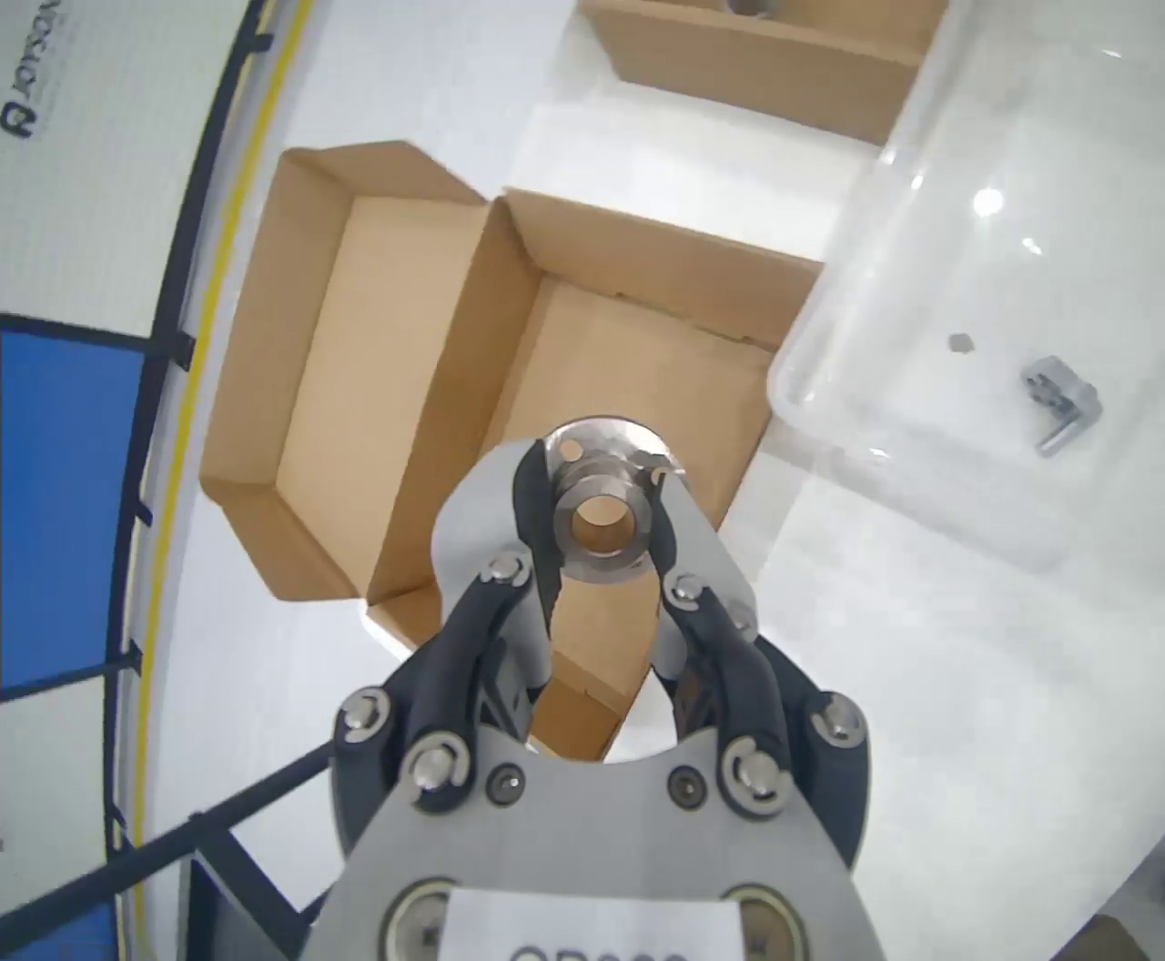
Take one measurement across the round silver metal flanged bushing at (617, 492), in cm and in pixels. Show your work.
True size ~ 5.2 cm
Edges: (609, 417), (627, 580)
Apparent size = sqrt((627 - 609)**2 + (580 - 417)**2) = 164 px
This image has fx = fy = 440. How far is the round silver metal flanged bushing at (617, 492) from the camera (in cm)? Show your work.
Distance from the camera = focal length * true size / apparent size = 440 * 5.2 / 164 = 14.0 cm
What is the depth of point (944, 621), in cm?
23.9
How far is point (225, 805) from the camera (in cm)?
32.8
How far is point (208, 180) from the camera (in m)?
1.256
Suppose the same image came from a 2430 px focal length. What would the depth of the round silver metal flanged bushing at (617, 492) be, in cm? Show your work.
Distance from the camera = focal length * true size / apparent size = 2430 * 5.2 / 164 = 77.0 cm
